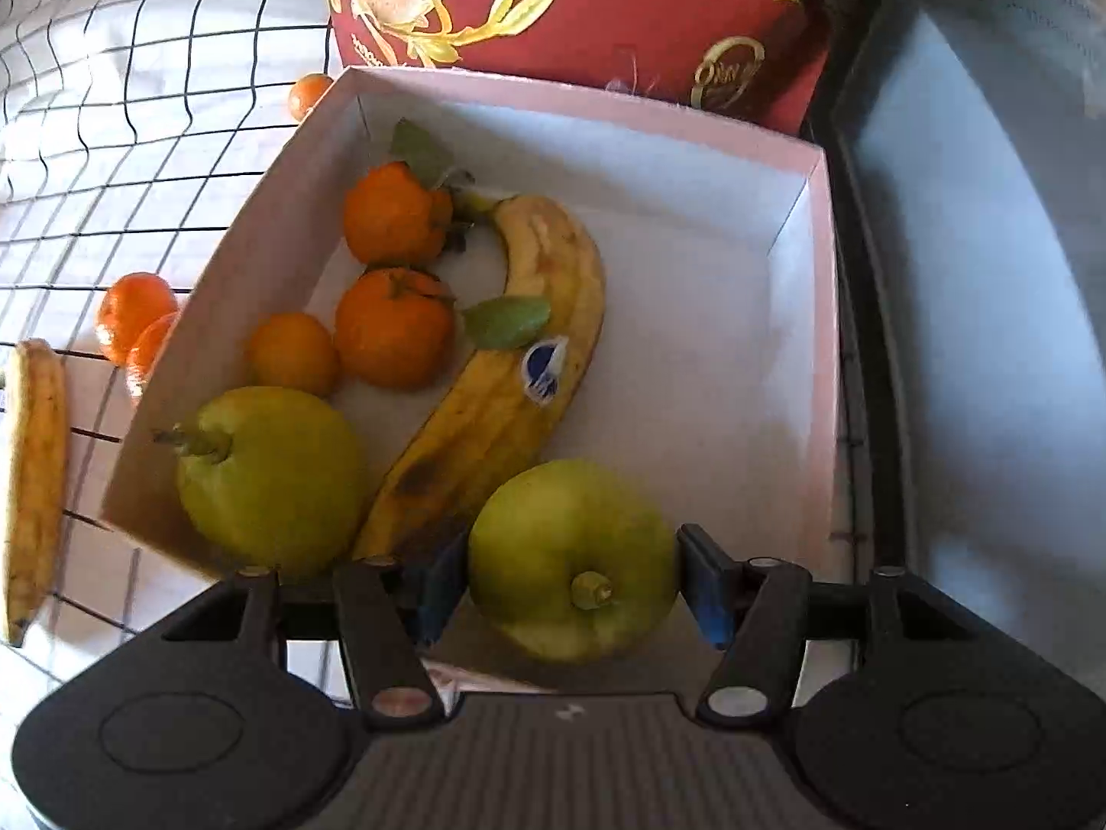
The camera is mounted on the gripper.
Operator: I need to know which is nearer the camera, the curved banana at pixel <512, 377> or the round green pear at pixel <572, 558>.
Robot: the round green pear
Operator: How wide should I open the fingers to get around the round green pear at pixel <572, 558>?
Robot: approximately 45 millimeters
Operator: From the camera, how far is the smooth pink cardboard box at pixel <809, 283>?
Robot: approximately 176 millimeters
